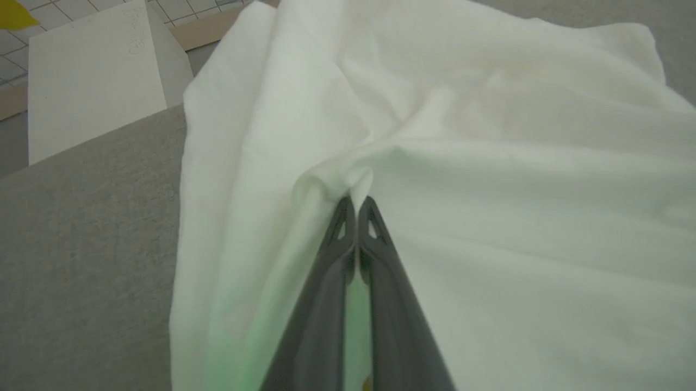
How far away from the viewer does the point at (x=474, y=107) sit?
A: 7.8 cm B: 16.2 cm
B
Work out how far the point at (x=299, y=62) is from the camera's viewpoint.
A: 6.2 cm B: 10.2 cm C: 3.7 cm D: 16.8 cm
D
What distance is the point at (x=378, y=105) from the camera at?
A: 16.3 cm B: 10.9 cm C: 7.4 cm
A
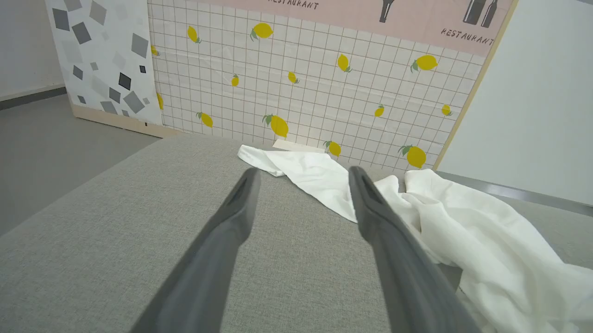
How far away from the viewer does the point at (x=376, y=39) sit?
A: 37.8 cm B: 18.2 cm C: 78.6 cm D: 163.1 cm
C
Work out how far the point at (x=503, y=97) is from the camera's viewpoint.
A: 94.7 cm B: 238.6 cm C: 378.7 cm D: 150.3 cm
A
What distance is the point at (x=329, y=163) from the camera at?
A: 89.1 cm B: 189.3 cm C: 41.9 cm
C
